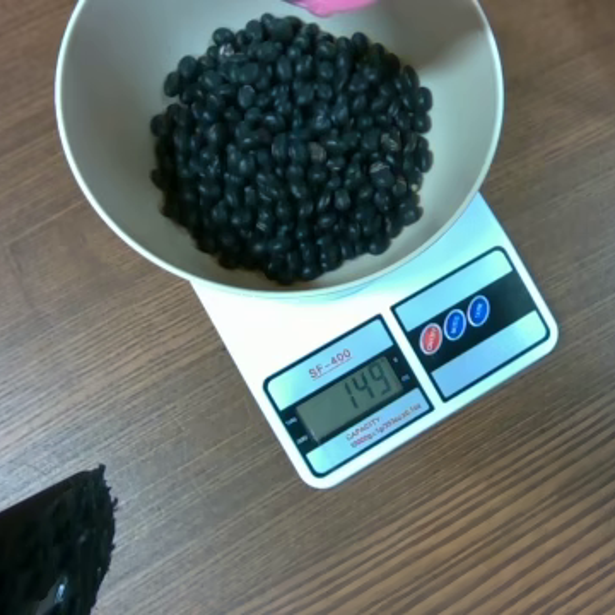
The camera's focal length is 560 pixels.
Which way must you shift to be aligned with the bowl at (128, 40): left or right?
left
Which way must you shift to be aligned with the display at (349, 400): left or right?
left
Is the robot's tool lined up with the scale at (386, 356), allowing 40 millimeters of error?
No
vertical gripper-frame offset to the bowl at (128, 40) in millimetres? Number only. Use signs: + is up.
72
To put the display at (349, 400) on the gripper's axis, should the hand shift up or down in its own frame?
down
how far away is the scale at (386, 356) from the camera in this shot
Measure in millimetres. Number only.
278
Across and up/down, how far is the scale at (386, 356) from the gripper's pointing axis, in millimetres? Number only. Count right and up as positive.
3, -71
